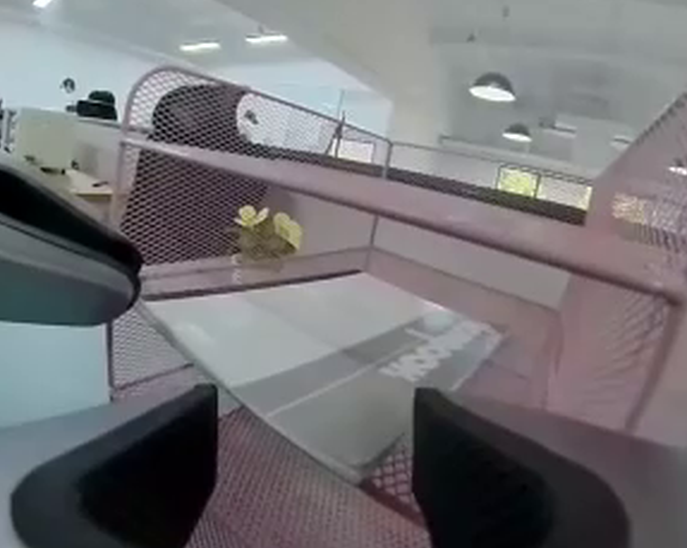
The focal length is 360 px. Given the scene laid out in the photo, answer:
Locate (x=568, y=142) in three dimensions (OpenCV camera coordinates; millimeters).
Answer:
(3550, -1934, 4917)

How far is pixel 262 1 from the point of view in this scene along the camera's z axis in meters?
2.583

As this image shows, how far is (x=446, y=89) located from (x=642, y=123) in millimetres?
2947

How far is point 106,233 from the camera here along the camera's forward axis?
140 millimetres

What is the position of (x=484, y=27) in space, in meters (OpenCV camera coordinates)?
(1.777, -2.917, 3.613)

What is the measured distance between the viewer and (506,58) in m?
3.998

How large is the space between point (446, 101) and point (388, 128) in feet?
3.504

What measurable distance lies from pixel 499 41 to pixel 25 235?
5.075m

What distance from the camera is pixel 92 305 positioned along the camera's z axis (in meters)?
0.119

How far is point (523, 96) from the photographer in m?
4.617

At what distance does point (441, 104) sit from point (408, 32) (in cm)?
148.0

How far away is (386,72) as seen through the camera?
424.6cm

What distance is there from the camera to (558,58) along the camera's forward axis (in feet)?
12.037

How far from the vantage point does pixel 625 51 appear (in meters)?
3.099

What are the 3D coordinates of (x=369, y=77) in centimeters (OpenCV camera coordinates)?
(35.9, -245.2, 410.6)

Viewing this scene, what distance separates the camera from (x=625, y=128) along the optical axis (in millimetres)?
4279
